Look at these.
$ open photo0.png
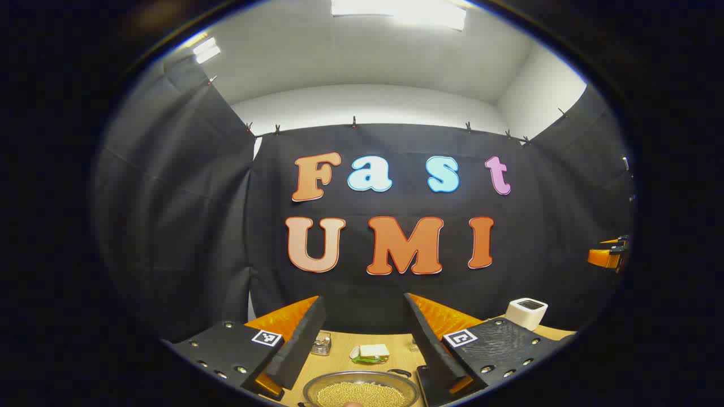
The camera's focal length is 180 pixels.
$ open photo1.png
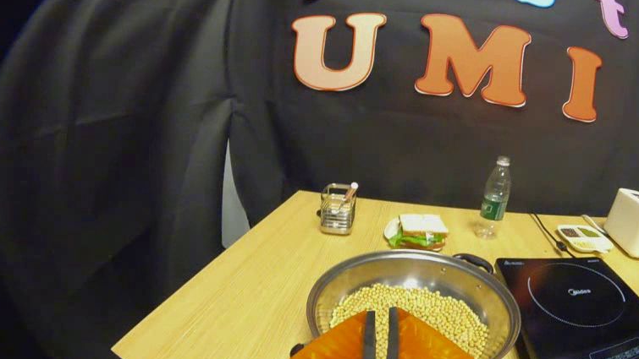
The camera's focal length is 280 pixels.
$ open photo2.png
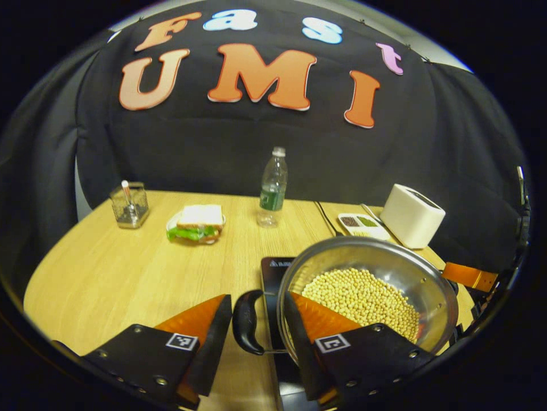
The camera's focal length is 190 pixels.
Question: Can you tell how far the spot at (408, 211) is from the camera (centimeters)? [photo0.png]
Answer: Somewhere near 80.5 cm.

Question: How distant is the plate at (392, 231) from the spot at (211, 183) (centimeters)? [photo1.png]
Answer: That's roughly 62.6 cm.

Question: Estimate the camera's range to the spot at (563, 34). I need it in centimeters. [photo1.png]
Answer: Roughly 45.7 cm.

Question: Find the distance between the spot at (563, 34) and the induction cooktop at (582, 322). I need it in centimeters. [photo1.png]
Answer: approx 90.0 cm

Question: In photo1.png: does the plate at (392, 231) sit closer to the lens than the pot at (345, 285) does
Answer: No.

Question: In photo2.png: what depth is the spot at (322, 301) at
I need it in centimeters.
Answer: Estimated at 19.8 cm.

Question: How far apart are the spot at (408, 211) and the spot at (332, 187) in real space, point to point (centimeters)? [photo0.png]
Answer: Estimated: 39.8 cm.

